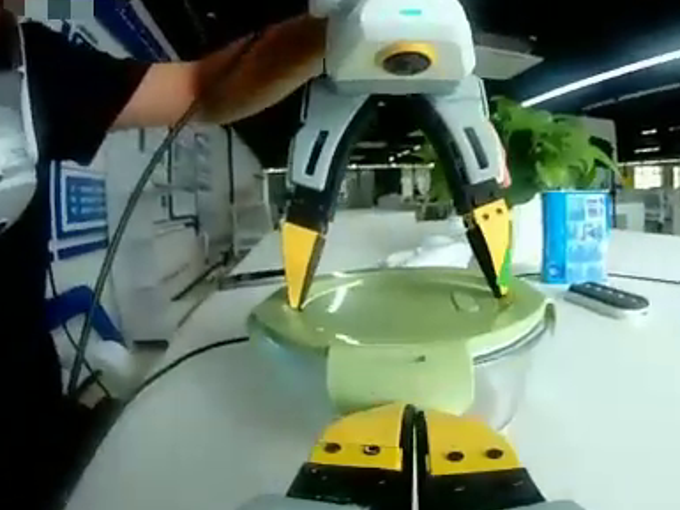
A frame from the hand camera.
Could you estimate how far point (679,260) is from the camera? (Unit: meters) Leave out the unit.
0.494
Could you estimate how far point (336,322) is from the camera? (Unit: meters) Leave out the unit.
0.194
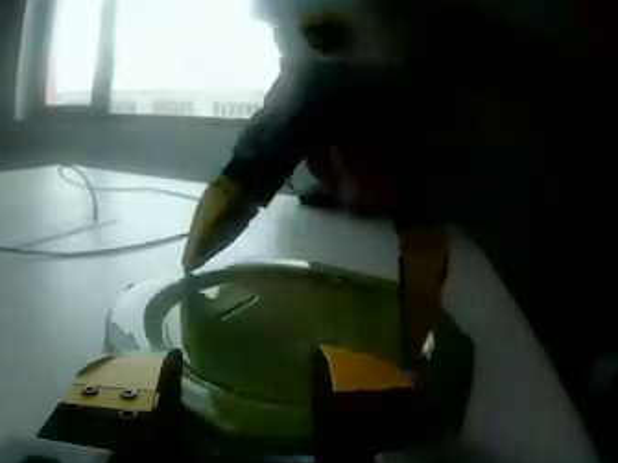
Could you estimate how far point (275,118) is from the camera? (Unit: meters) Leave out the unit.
0.210
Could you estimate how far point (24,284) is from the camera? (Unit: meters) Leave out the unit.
0.297
